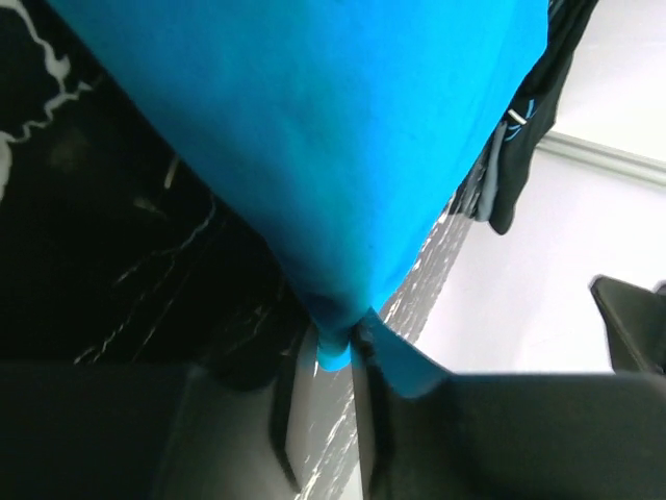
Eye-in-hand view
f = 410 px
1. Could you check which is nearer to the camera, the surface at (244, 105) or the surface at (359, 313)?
the surface at (244, 105)
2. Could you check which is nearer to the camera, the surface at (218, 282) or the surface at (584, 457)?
the surface at (584, 457)
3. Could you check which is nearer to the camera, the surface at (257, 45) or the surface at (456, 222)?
the surface at (257, 45)
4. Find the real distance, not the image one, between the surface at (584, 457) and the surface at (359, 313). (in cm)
around 9.7 cm
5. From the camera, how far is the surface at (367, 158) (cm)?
around 10.3 cm
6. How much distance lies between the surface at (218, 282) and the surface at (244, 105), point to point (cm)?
around 4.5 cm
